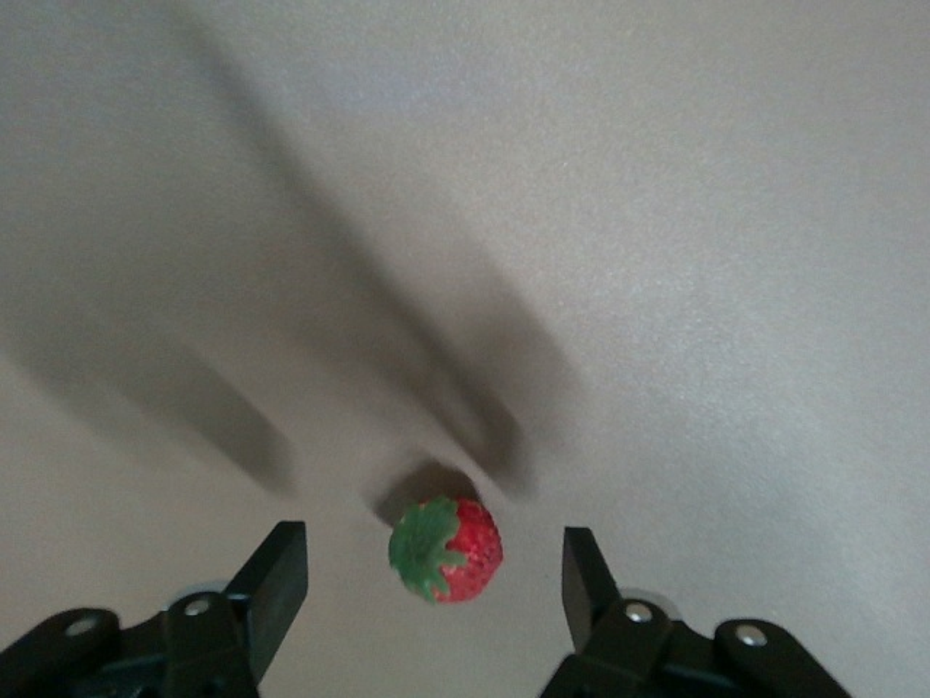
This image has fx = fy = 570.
sideways offset of the strawberry near (446, 550) from fingertips (cm; count left as positive): -0.4
